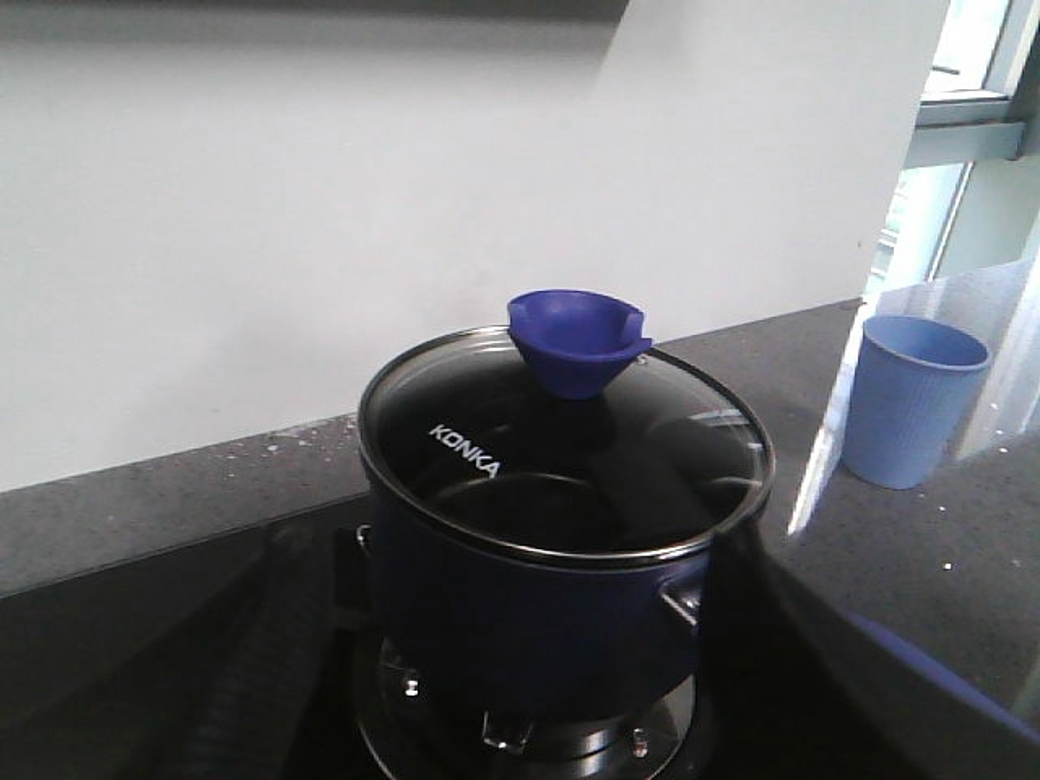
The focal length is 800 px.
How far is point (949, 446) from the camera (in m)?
0.621
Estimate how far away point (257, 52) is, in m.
0.454
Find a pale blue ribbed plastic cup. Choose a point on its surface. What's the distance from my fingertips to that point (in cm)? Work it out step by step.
Where the fingertips would meet: pixel (518, 585), depth ≈ 11.6 cm
Pale blue ribbed plastic cup: pixel (922, 366), depth ≈ 51.9 cm
Forward = object depth - fingertip depth = 51.9 - 11.6 = 40.3 cm
Right of the fingertips ≈ 25.8 cm
Down from the fingertips ≈ -2.7 cm
Straight-line distance = sqrt(forward^2 + right^2 + down^2) = sqrt(40.3^2 + 25.8^2 + (-2.7)^2) = 47.9 cm
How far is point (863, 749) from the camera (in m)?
0.076
